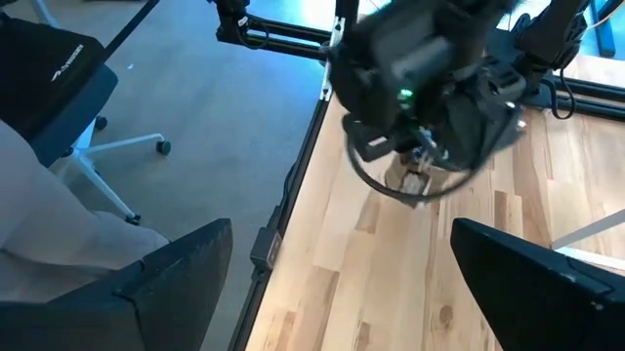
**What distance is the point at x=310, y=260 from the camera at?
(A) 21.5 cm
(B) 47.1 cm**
(B) 47.1 cm

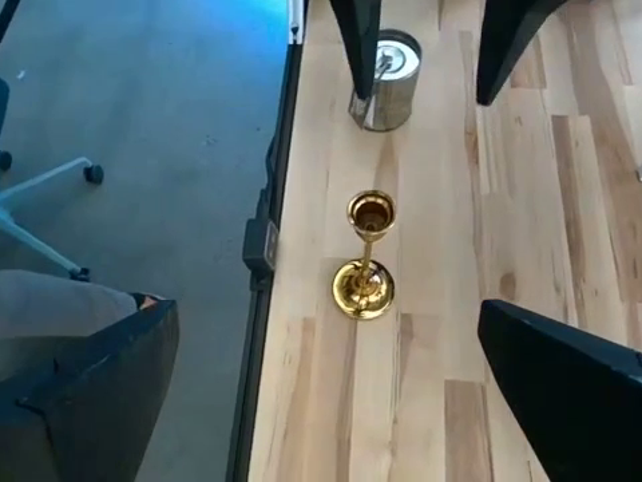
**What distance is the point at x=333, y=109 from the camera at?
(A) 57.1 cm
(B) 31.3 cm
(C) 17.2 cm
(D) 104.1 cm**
(A) 57.1 cm

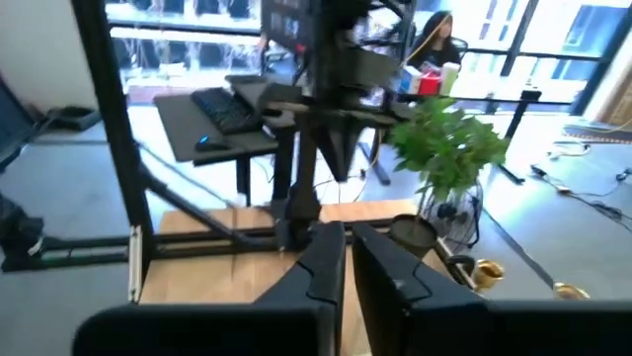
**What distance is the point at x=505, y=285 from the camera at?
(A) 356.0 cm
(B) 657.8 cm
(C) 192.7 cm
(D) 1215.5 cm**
(C) 192.7 cm

